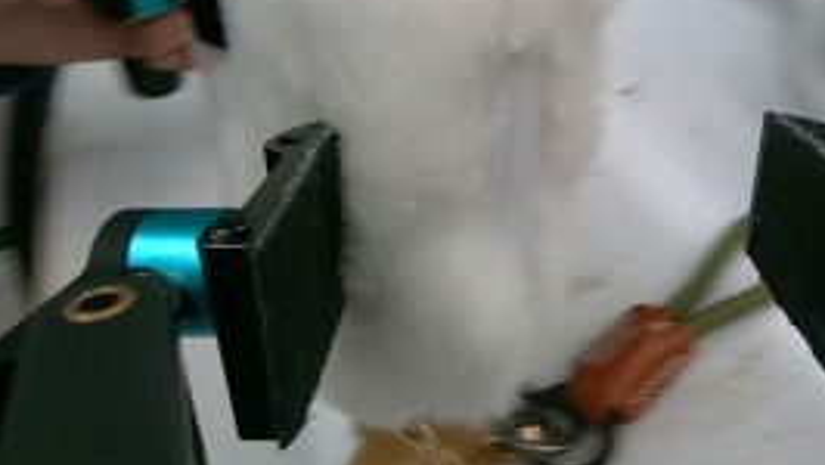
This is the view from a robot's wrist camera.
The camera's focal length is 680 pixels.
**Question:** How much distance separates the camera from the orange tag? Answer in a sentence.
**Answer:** The depth of the orange tag is 189mm.

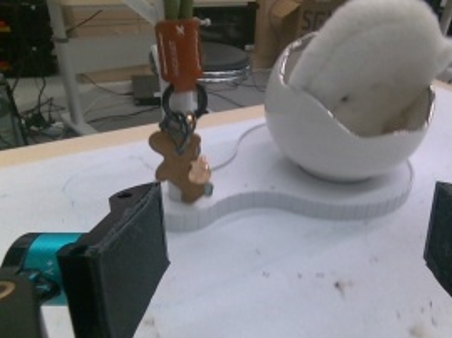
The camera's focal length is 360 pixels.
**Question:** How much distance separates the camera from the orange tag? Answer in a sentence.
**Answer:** The depth of the orange tag is 198mm.

